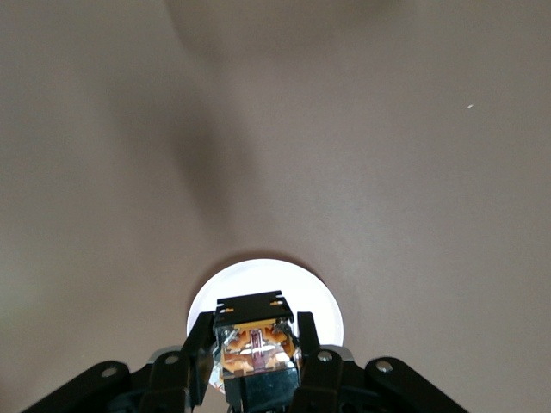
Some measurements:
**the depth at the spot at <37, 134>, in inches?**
14.6 inches

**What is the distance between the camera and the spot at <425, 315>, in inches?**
15.8 inches

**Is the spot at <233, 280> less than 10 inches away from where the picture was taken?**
No

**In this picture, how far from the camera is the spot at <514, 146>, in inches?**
14.7 inches

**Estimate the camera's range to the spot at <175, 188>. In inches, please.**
14.9 inches

